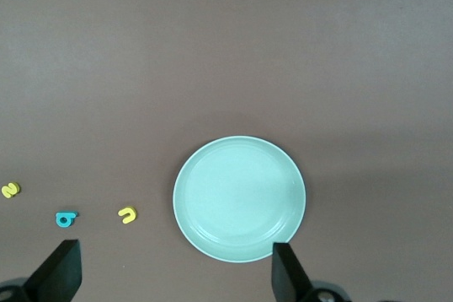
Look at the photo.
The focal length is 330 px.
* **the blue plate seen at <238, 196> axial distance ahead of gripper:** 33.5 cm
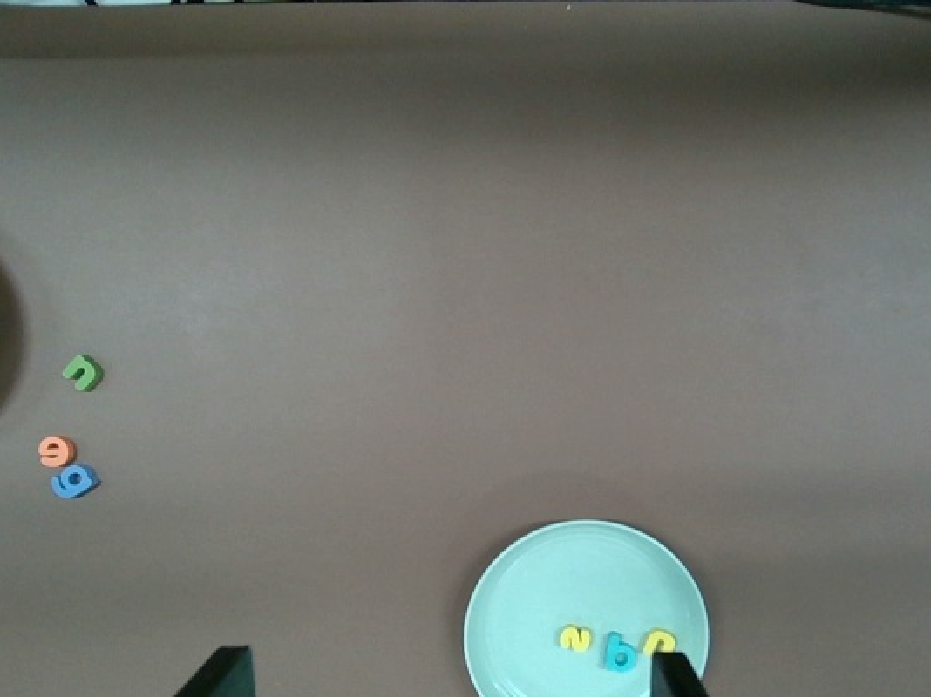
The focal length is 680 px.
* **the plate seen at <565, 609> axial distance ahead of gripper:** 38.5 cm
